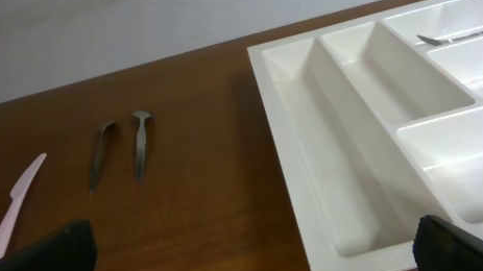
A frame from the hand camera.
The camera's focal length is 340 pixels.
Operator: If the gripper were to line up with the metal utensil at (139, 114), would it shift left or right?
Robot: Left.
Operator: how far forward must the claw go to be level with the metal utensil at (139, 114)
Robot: 357 millimetres.
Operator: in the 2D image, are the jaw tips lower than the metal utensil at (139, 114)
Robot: Yes.
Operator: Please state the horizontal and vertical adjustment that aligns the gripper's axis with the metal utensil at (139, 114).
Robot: Left by 167 millimetres, down by 135 millimetres.
